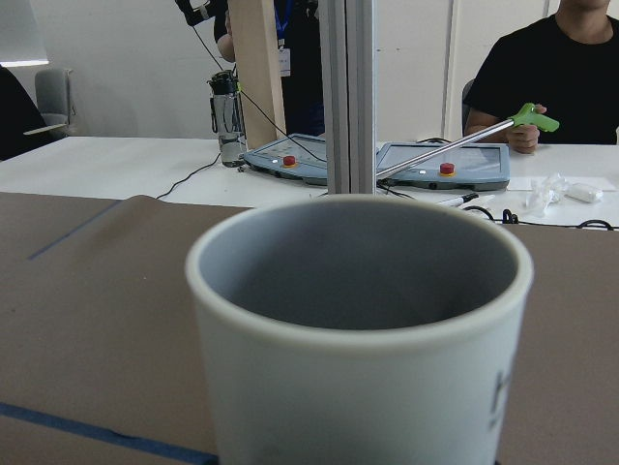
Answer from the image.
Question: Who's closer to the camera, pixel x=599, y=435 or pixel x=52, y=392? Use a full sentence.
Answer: Of pixel x=599, y=435 and pixel x=52, y=392, the lower depth value goes to pixel x=599, y=435.

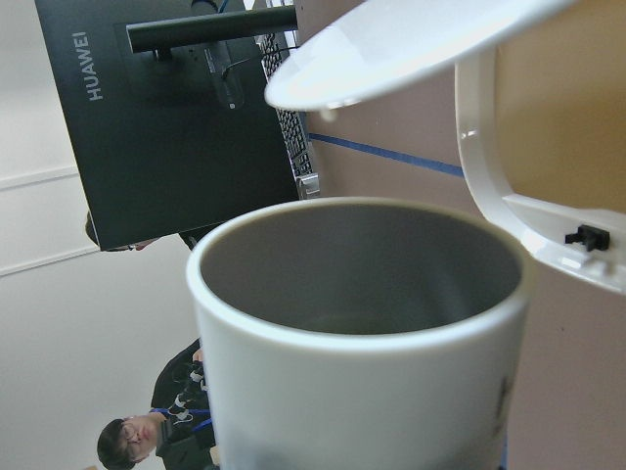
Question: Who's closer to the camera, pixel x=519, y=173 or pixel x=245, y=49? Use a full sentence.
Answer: Of pixel x=519, y=173 and pixel x=245, y=49, the lower depth value goes to pixel x=519, y=173.

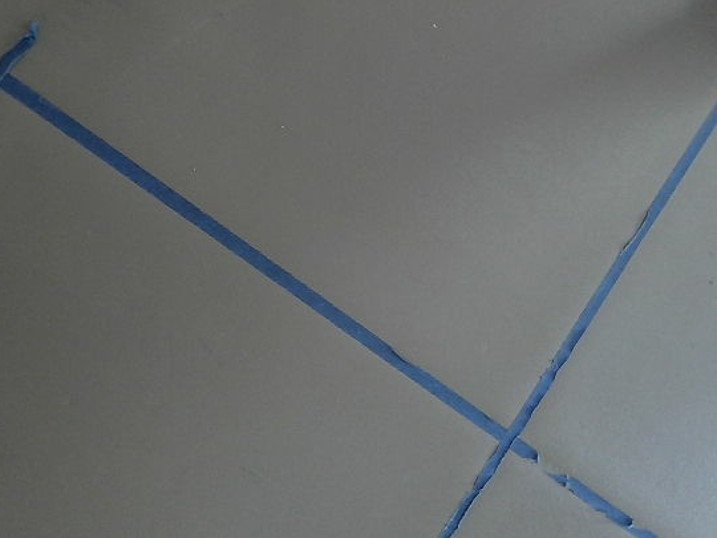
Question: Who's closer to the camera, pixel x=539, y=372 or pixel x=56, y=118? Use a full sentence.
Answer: Of pixel x=539, y=372 and pixel x=56, y=118, the lower depth value goes to pixel x=56, y=118.

